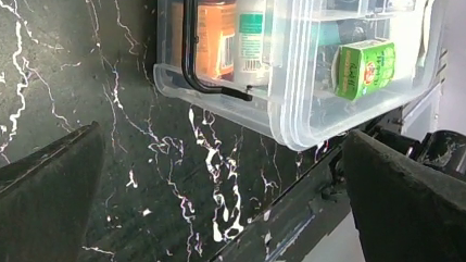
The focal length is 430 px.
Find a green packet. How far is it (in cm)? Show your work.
Position in the image: (365, 62)
Opposite edges: (365, 40), (365, 95)
Size in the image = 95 − 40 = 55 px
Physical size ≈ 3.5 cm
Distance from the camera = focal length × physical size ÷ size in the image = 430 × 3.5 ÷ 55 = 27.4 cm
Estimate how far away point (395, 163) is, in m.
0.106
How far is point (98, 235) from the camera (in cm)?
30.3
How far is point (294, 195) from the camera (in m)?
0.496
